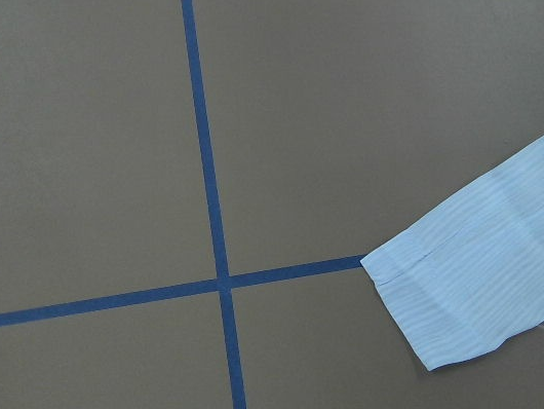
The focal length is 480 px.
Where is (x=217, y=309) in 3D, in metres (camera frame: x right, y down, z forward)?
(-0.045, 0.086, 0.390)

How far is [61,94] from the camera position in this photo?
1.419 ft

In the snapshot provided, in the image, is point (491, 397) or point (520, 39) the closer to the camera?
point (491, 397)

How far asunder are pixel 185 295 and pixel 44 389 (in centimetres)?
13.1

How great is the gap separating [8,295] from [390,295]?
12.35 inches

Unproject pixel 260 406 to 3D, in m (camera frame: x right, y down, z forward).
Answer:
(-0.009, 0.157, 0.375)

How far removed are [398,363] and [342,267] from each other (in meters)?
0.086

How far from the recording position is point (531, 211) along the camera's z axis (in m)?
0.395

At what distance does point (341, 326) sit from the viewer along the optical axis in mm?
384

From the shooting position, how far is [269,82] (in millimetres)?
428

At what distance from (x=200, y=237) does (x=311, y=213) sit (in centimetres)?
9.6

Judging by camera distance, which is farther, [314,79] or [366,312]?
[314,79]

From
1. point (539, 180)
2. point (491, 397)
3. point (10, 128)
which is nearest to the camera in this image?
point (491, 397)

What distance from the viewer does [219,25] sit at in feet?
1.446

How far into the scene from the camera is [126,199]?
41.1cm

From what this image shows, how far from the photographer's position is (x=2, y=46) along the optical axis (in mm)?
444

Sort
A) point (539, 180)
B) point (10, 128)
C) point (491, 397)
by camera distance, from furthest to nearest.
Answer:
point (10, 128) > point (539, 180) > point (491, 397)

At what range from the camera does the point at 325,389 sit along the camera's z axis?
0.375 m

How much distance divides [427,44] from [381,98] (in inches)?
2.68

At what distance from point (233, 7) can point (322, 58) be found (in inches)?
3.83

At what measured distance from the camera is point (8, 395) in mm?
383

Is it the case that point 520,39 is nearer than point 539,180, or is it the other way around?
point 539,180

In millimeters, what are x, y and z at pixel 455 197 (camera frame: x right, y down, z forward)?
(155, -6, 401)
